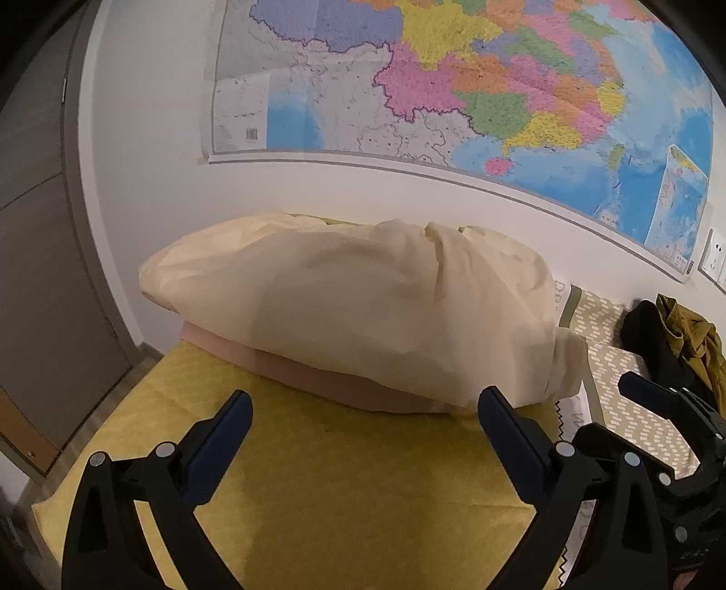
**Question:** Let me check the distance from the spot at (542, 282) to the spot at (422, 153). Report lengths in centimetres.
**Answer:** 24.9 cm

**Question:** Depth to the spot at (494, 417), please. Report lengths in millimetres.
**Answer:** 90 mm

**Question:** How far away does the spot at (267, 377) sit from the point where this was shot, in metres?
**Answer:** 0.224 m

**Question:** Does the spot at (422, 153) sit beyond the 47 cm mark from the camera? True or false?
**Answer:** false

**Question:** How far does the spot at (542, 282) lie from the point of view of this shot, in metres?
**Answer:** 0.222 m

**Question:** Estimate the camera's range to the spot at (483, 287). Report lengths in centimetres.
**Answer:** 20.5 cm

